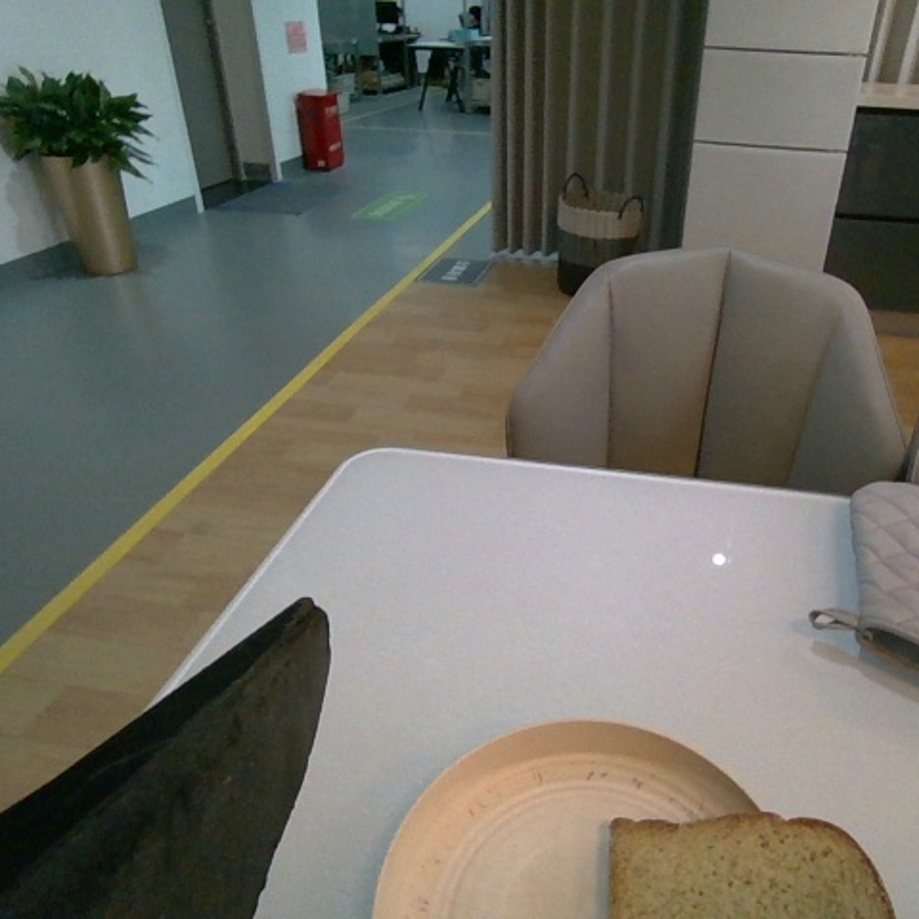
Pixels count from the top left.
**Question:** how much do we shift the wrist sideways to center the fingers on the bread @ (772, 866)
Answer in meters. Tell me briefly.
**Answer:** Roughly 0.096 meters to the right for the bread @ (772, 866).

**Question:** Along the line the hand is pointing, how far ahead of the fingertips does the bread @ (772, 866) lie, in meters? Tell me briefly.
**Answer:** Around 0.158 meters to go.

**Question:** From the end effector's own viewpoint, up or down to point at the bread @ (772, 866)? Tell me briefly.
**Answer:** The gripper should go down.

